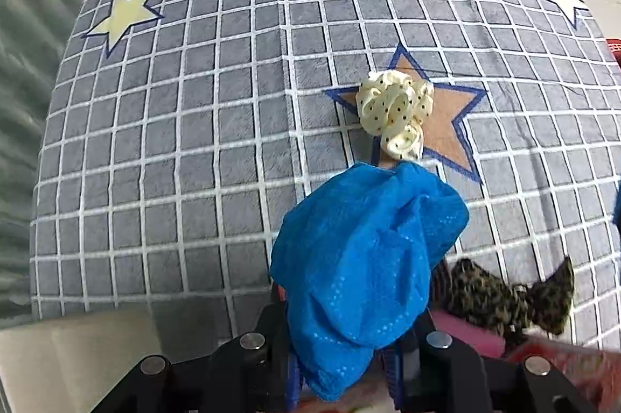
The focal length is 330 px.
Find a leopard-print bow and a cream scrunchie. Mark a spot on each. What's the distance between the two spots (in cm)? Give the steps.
Leopard-print bow: at (473, 294), depth ≈ 23.3 cm
Cream scrunchie: at (395, 105), depth ≈ 23.9 cm
Offset across the image ≈ 15.6 cm
Depth offset = 23.9 − 23.3 = 0.6 cm
Straight-line distance = √(offset across the image² + depth offset²) = √(15.6² + 0.6²) = 15.6 cm
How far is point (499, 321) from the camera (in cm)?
20.5
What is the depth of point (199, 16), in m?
0.312
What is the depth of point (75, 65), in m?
0.288
